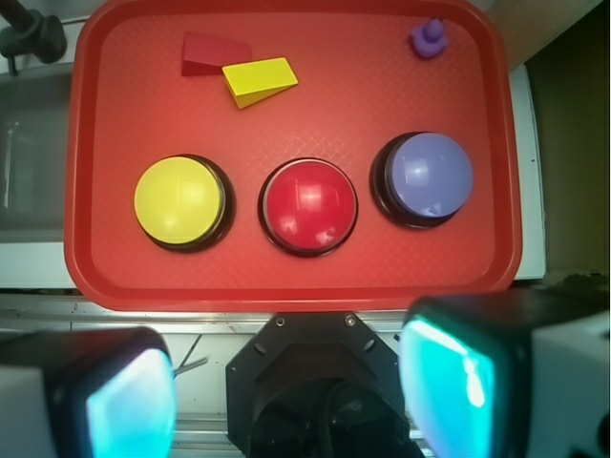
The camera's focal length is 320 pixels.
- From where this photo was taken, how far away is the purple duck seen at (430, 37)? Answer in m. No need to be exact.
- 0.28m
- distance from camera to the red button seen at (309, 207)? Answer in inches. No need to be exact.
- 10in
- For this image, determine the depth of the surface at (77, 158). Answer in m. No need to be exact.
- 0.27m
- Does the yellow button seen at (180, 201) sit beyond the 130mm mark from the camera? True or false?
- true
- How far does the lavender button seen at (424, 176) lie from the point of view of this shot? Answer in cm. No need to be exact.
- 26cm
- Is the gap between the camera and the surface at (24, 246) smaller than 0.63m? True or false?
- true
